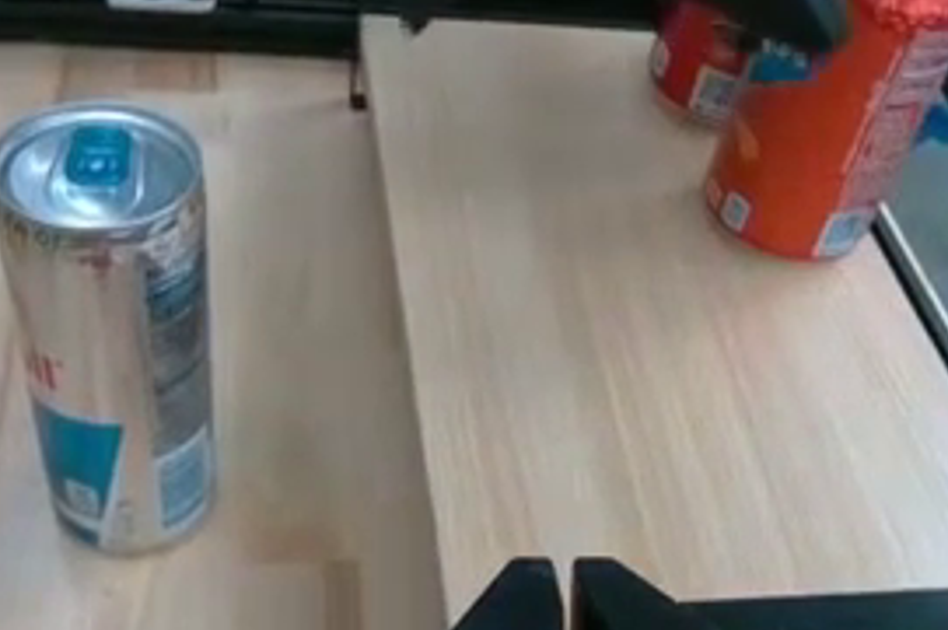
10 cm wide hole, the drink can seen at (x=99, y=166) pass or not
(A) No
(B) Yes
B
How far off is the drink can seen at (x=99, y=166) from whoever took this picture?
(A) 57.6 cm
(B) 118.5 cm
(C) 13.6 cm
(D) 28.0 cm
D
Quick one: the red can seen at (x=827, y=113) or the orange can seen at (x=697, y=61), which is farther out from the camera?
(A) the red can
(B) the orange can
B
